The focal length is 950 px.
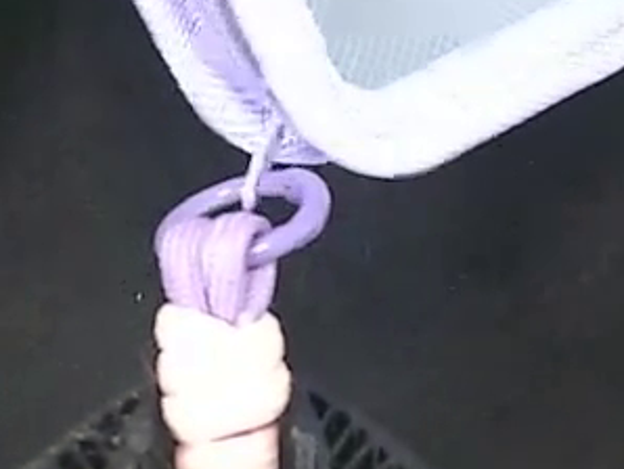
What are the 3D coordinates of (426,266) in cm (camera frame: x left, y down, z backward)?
(-3.0, 0.9, -24.8)

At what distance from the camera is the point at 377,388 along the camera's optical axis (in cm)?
25.0

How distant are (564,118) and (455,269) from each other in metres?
0.047

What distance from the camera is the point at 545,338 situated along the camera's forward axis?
0.842 feet

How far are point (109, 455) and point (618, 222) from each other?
17.9 centimetres

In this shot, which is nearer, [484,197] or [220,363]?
[220,363]

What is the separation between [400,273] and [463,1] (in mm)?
69

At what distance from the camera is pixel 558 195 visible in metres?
0.251

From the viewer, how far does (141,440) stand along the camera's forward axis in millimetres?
117

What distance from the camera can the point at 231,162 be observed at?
0.237m

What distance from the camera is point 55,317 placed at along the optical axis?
235mm

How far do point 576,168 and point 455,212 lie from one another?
0.111ft

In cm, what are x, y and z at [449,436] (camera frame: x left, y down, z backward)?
(-3.7, 5.5, -25.6)

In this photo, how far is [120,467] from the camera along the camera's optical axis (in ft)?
0.365

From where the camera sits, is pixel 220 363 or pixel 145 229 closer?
pixel 220 363

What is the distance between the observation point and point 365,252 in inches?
9.64

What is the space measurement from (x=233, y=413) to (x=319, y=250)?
12.2 centimetres

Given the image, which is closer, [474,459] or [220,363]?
[220,363]

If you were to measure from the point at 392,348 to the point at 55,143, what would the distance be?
100 mm

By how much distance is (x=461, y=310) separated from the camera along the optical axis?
25.2cm

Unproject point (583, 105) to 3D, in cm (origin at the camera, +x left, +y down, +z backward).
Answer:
(-6.9, -3.3, -24.8)
